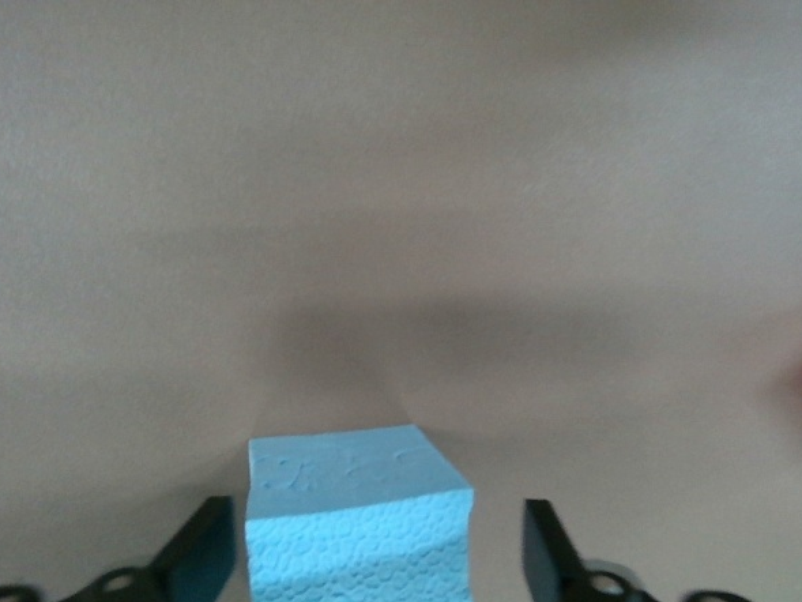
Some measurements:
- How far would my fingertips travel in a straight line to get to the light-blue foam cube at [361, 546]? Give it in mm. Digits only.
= 37
